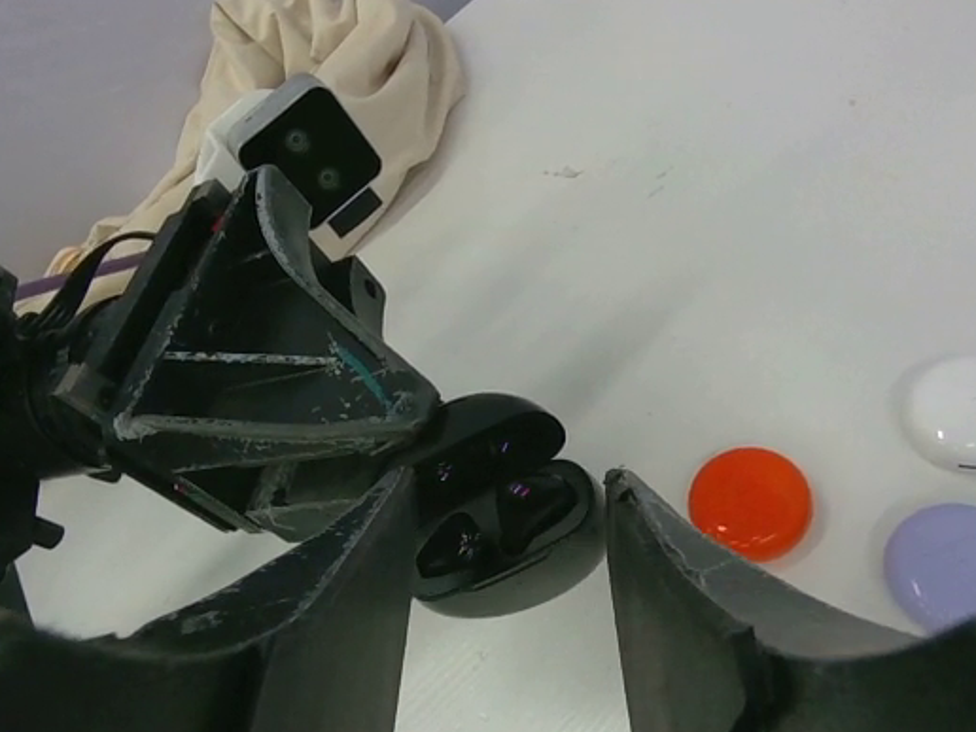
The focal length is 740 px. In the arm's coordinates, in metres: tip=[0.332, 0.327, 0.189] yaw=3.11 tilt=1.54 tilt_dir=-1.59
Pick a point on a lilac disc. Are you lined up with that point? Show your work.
Lilac disc: at (961, 562)
Where the gripper would land, going straight down: (528, 505)
Gap right in the picture ≈ 0.108 m
Gap up in the picture ≈ 0.031 m (measured in the arm's xy plane; from this camera angle, the point appears below the landing spot)
Picture right, in the arm's axes = (cos(yaw), sin(yaw)) = (cos(3.11), sin(3.11)) = (-1.000, 0.032)
Picture up, in the arm's axes = (-sin(yaw), cos(yaw)) = (-0.032, -1.000)
Move = gap right × picture right + gap up × picture up = 0.108 × (-1.000, 0.032) + 0.031 × (-0.032, -1.000) = (-0.109, -0.028) m
Target = tip + move = (0.332, 0.327) + (-0.109, -0.028) = (0.223, 0.299) m
Length of the move = √((-0.109)² + (-0.028)²) = 0.113 m
Lined up (within 0.02 m)? 0.113 ≥ 0.02, so no
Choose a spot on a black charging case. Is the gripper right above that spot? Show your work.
Black charging case: at (502, 530)
Where the gripper would land, going straight down: (528, 505)
Gap right in the picture ≈ -0.007 m
Gap up in the picture ≈ -0.003 m
Picture right, in the arm's axes = (cos(yaw), sin(yaw)) = (cos(3.11), sin(3.11)) = (-1.000, 0.032)
Picture up, in the arm's axes = (-sin(yaw), cos(yaw)) = (-0.032, -1.000)
Move = gap right × picture right + gap up × picture up = -0.007 × (-1.000, 0.032) + (-0.003) × (-0.032, -1.000) = (0.007, 0.003) m
Target = tip + move = (0.332, 0.327) + (0.007, 0.003) = (0.339, 0.330) m
Length of the move = √(0.007² + 0.003²) = 0.008 m
Lined up (within 0.02 m)? 0.008 < 0.02, so yes
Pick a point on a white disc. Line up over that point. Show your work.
White disc: at (975, 413)
Where the gripper would land, going straight down: (528, 505)
Gap right in the picture ≈ 0.131 m
Gap up in the picture ≈ 0.088 m
Picture right, in the arm's axes = (cos(yaw), sin(yaw)) = (cos(3.11), sin(3.11)) = (-1.000, 0.032)
Picture up, in the arm's axes = (-sin(yaw), cos(yaw)) = (-0.032, -1.000)
Move = gap right × picture right + gap up × picture up = 0.131 × (-1.000, 0.032) + 0.088 × (-0.032, -1.000) = (-0.134, -0.084) m
Target = tip + move = (0.332, 0.327) + (-0.134, -0.084) = (0.198, 0.243) m
Length of the move = √((-0.134)² + (-0.084)²) = 0.158 m
Lined up before the move (within 0.02 m)? 0.158 ≥ 0.02, so no
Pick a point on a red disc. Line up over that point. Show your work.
Red disc: at (751, 502)
Where the gripper would land, going straight down: (528, 505)
Gap right in the picture ≈ 0.044 m
Gap up in the picture ≈ 0.068 m
Picture right, in the arm's axes = (cos(yaw), sin(yaw)) = (cos(3.11), sin(3.11)) = (-1.000, 0.032)
Picture up, in the arm's axes = (-sin(yaw), cos(yaw)) = (-0.032, -1.000)
Move = gap right × picture right + gap up × picture up = 0.044 × (-1.000, 0.032) + 0.068 × (-0.032, -1.000) = (-0.046, -0.067) m
Target = tip + move = (0.332, 0.327) + (-0.046, -0.067) = (0.286, 0.260) m
Length of the move = √((-0.046)² + (-0.067)²) = 0.081 m
Lined up before the move (within 0.02 m)? 0.081 ≥ 0.02, so no
